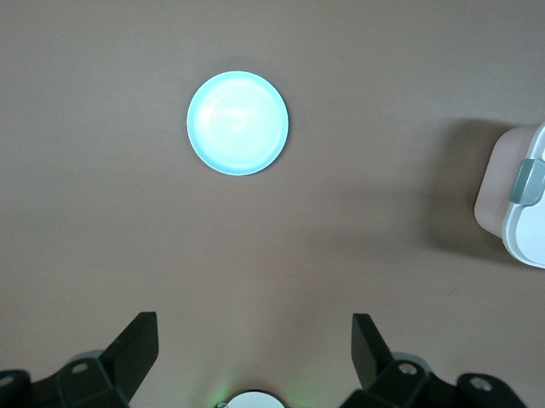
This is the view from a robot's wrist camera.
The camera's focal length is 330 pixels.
I wonder if the spot at (57,97) is further away from the camera than the grey clip at (528,179).
(1) No
(2) Yes
2
Compute the depth of the spot at (255,184) in camera coordinates.
(1) 24.9 inches
(2) 44.6 inches
1
Work out how far the spot at (127,65) is from the camera's viewpoint.
(1) 23.5 inches
(2) 10.5 inches
(3) 15.7 inches
(4) 7.0 inches
1
